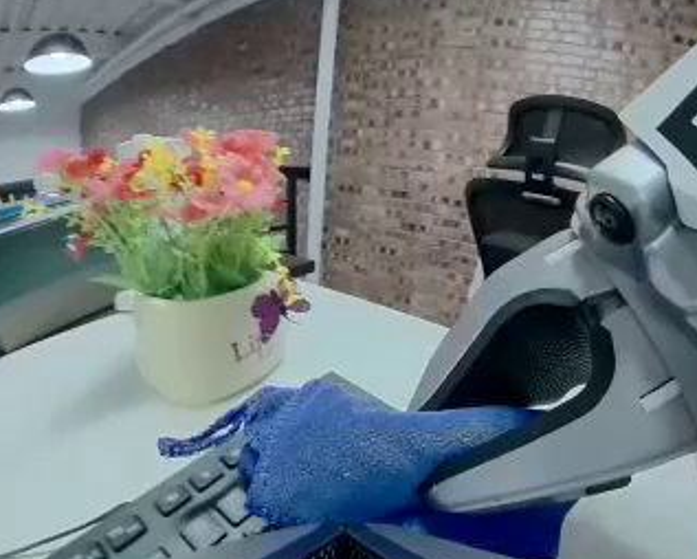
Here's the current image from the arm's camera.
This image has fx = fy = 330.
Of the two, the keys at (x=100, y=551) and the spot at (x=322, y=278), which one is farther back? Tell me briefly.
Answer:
My answer is the spot at (x=322, y=278).
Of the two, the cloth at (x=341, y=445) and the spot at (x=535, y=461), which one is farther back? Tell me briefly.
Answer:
My answer is the cloth at (x=341, y=445).
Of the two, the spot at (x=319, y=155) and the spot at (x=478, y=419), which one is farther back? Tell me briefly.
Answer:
My answer is the spot at (x=319, y=155).
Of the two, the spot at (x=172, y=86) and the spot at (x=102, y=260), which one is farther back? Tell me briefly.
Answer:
My answer is the spot at (x=172, y=86).
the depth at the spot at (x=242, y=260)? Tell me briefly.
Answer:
Roughly 8.9 inches.
